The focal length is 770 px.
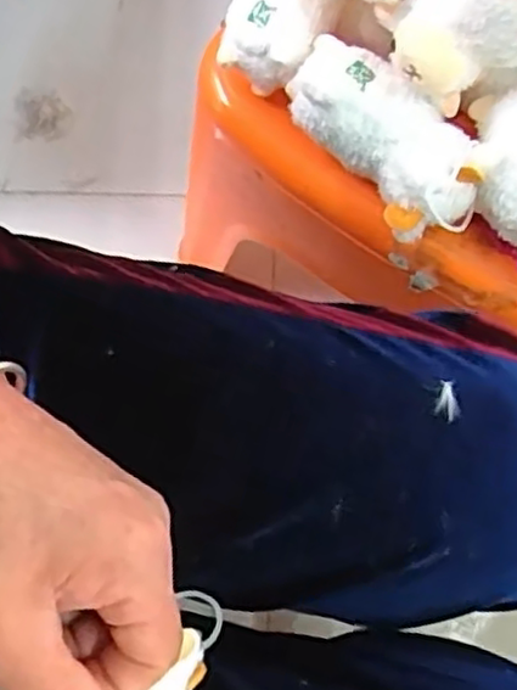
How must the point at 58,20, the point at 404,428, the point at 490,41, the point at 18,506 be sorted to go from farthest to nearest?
1. the point at 58,20
2. the point at 490,41
3. the point at 404,428
4. the point at 18,506

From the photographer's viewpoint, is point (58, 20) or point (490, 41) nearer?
point (490, 41)

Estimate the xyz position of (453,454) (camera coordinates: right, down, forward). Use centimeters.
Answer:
(7.8, 4.3, 31.3)

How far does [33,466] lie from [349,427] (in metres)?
0.129

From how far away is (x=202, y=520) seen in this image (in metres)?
0.337

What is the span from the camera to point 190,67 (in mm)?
859

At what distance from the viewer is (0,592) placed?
23.9 cm

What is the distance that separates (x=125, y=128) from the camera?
84.4cm

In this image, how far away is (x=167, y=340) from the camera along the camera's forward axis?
1.104 ft

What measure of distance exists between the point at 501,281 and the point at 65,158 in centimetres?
55.1

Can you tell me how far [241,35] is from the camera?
0.447m

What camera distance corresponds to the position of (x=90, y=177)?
2.738 ft

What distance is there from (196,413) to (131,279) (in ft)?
0.240

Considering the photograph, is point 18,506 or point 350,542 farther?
point 350,542

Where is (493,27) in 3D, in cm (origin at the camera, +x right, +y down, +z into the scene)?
(11.9, -16.2, 37.8)

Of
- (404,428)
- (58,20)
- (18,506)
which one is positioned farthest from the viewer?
(58,20)

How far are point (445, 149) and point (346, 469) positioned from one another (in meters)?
0.207

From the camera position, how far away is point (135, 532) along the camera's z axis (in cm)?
25.6

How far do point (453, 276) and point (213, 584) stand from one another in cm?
22.8

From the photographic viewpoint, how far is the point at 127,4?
932 mm

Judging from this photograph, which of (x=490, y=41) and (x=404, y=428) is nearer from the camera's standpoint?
(x=404, y=428)

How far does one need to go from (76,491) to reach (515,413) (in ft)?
0.578

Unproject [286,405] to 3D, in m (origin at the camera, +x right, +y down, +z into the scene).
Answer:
(0.012, 0.024, 0.326)
